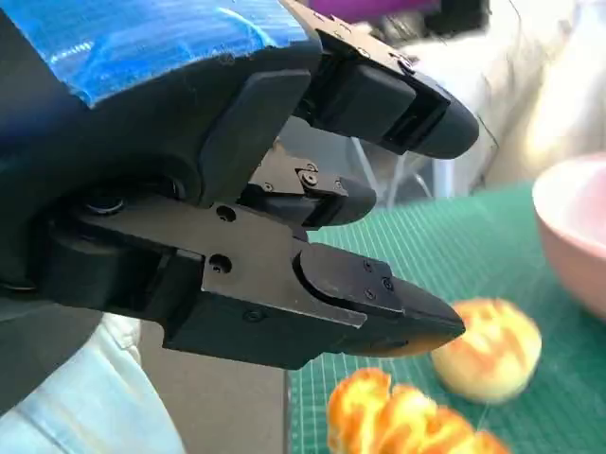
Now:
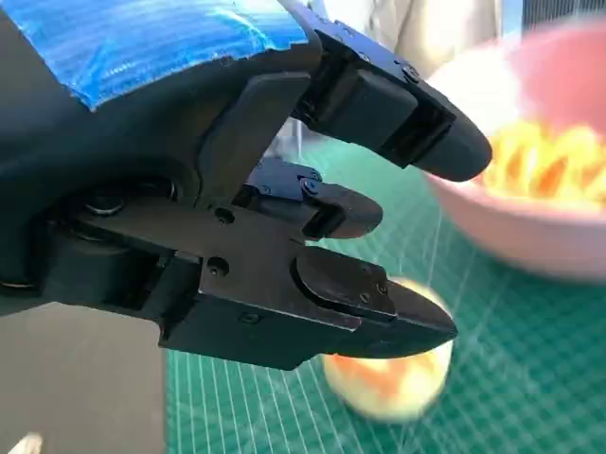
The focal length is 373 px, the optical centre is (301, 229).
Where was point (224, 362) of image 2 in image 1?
hidden
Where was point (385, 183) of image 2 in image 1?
[490, 242]
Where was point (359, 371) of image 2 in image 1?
[466, 349]
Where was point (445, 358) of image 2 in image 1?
[533, 361]
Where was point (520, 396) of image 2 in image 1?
[590, 413]
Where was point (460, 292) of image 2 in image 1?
[547, 332]
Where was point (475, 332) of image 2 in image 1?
[556, 362]
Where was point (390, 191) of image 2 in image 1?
[493, 248]
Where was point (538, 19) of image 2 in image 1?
out of view
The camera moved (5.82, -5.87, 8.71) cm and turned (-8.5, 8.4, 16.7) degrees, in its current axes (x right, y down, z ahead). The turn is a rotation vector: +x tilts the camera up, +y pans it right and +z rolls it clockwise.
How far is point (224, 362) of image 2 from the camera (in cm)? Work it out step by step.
Match in image 1: hidden, so can't triangulate
Estimated depth ≈ 26.9 cm
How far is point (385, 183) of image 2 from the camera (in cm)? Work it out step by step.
Match in image 1: (490, 242)
Lens distortion: small
With the camera's turn undone = (490, 242) rotated by (8.5, -8.4, -16.7) degrees = (417, 143)
Disparity in y = 143 − 183 = -40 px
Pixels from centre = 143 − 229 = -86 px
Depth = (focal length × move down − pixels from centre × move ahead) / disparity = (373 × (-5.87) − (-86) × 8.71) / (-40) = (-2189.51 − (-749.06)) / (-40) = -1440.45 / (-40) = 36.0 cm
